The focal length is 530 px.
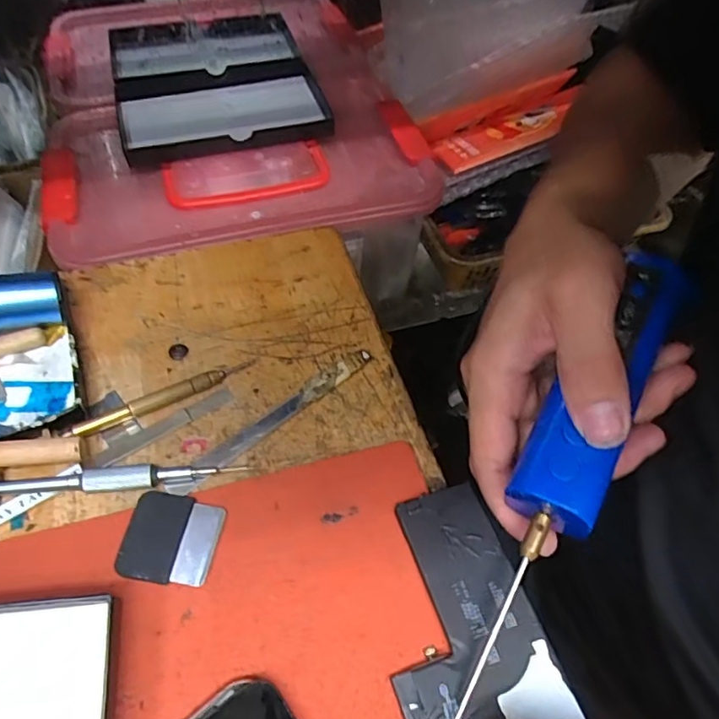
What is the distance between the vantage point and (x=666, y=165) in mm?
338

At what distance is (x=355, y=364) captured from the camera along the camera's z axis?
0.301 metres

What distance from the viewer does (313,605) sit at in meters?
0.223

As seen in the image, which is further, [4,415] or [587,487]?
[4,415]

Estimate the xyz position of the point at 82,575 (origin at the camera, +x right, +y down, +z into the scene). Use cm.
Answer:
(-12.0, 9.3, 22.2)

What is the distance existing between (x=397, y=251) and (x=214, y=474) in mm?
294

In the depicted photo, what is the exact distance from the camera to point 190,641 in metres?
0.211

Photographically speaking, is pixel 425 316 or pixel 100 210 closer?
pixel 100 210

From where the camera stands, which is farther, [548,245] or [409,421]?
[409,421]

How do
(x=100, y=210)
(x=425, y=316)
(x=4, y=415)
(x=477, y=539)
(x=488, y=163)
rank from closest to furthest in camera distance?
(x=477, y=539) → (x=4, y=415) → (x=100, y=210) → (x=488, y=163) → (x=425, y=316)

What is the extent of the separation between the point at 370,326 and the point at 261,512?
0.426 feet

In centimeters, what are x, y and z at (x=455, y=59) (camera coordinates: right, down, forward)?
(8.4, -26.5, 49.4)

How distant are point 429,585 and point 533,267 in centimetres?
14.5

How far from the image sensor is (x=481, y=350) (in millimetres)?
241

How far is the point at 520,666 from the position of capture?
21.0 cm

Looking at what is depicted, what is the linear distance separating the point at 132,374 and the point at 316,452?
112mm

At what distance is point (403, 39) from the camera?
51.6cm

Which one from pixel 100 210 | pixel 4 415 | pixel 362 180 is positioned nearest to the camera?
pixel 4 415

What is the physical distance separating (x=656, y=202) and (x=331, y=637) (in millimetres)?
309

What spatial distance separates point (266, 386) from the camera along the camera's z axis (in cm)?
29.2

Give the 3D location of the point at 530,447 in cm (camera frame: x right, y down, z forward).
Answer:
(7.3, 3.8, 23.1)

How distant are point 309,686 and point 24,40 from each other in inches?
28.61

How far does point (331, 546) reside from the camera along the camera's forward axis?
238 millimetres
